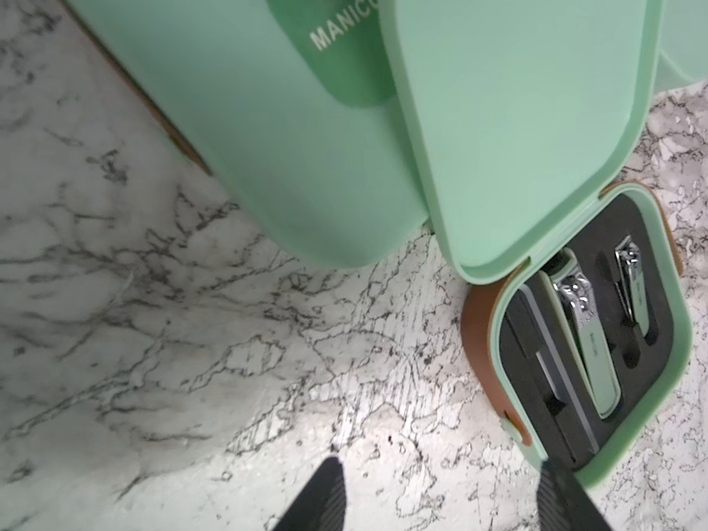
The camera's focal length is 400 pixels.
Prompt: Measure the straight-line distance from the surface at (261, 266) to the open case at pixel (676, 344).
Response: roughly 197 millimetres

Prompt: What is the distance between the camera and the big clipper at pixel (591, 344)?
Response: roughly 158 millimetres

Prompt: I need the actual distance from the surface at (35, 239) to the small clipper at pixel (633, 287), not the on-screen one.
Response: roughly 209 millimetres

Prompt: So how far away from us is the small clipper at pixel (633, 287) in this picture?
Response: roughly 164 millimetres

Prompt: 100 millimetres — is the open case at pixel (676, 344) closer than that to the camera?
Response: no

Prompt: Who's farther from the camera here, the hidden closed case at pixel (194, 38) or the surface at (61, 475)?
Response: the surface at (61, 475)

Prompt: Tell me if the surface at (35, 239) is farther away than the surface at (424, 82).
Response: yes

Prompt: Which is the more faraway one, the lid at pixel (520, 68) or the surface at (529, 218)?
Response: the surface at (529, 218)

